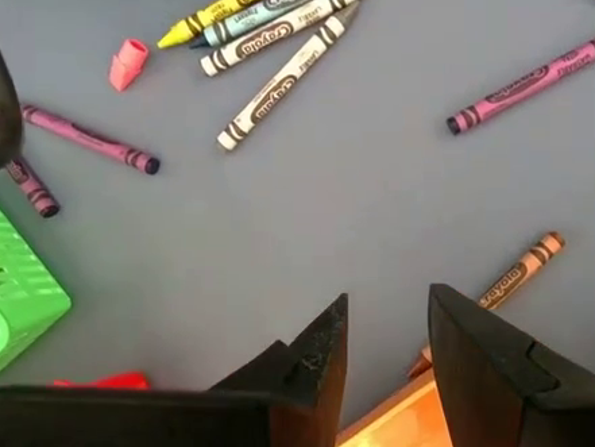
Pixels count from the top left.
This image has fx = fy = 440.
the orange crayon at x=512, y=272 camera range: 18.4 cm
distance from camera to the point at x=371, y=270: 20.2 cm
sensor-to-point at x=22, y=285 distance: 20.7 cm
the point at x=344, y=120 z distance from camera: 20.3 cm
the point at x=246, y=307 depth from viewpoint: 21.5 cm
distance from camera to the point at x=223, y=158: 21.6 cm
3D dist the orange crayon at x=512, y=272 to the point at x=223, y=158: 14.4 cm
